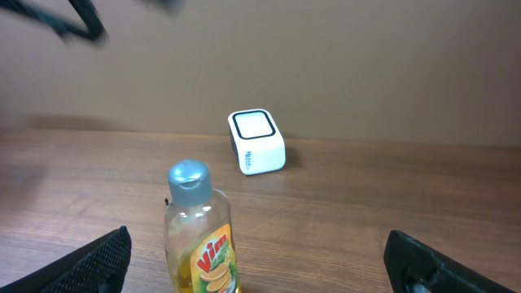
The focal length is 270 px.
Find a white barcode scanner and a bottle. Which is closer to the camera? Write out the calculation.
White barcode scanner: at (257, 141), depth ≈ 48.3 cm
Bottle: at (196, 233), depth ≈ 20.1 cm
Depths: 20.1 < 48.3
Closer to the camera: bottle
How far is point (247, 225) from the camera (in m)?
0.375
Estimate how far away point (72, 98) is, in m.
0.719
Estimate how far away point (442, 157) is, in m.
0.515
